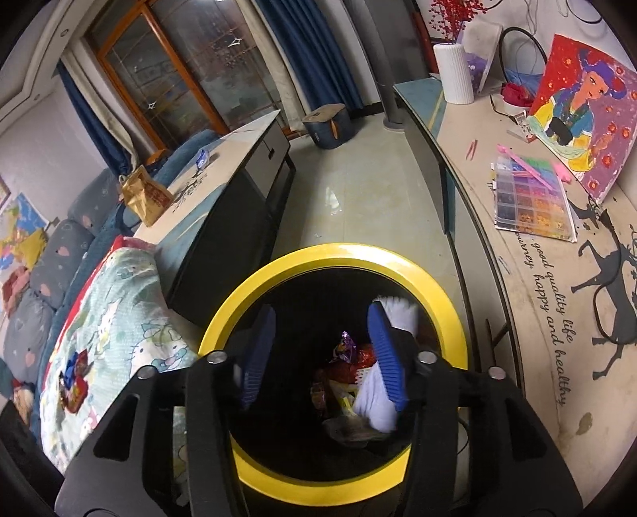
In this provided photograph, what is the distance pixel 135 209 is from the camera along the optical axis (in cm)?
88.1

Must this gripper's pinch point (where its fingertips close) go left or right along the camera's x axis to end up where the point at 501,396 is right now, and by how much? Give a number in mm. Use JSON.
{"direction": "right", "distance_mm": 57}

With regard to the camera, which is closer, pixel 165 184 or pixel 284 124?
pixel 165 184

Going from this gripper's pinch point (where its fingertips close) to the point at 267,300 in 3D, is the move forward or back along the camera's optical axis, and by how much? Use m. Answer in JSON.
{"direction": "forward", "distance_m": 0.164}

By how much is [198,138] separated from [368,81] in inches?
57.80

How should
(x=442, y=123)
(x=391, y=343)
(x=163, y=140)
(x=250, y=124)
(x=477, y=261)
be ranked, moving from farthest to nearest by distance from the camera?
(x=163, y=140) > (x=250, y=124) > (x=442, y=123) > (x=477, y=261) > (x=391, y=343)

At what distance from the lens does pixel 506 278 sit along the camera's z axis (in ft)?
0.783

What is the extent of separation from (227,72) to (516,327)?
2.506m

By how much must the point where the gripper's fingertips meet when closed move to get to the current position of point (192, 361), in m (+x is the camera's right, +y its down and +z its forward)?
(-0.134, 0.078, 0.087)

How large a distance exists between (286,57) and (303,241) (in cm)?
135.7

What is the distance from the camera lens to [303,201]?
4.231ft

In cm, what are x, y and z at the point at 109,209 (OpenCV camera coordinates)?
(-242.8, -50.5, 204.3)

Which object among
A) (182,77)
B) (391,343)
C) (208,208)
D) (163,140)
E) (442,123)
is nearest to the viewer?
(391,343)

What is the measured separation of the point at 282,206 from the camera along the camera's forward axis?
1298 millimetres

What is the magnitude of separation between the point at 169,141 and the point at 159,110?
1.344ft

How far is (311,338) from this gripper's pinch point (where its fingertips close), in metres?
0.259

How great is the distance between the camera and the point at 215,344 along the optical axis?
24.5 centimetres

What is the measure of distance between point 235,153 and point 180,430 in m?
1.097

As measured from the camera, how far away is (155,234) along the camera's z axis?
2.736 ft

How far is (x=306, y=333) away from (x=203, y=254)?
1.546 ft

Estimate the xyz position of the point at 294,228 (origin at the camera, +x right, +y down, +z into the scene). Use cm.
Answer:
(-11.5, -11.9, 117.3)

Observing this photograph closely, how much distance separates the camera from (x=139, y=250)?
508 millimetres

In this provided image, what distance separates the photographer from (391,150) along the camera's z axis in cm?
128.3

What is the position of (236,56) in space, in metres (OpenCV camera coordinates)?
(-0.723, -1.737, 1.549)

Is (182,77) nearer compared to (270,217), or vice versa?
(270,217)

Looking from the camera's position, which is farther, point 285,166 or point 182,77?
point 182,77

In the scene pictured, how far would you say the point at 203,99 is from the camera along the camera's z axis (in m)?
1.788
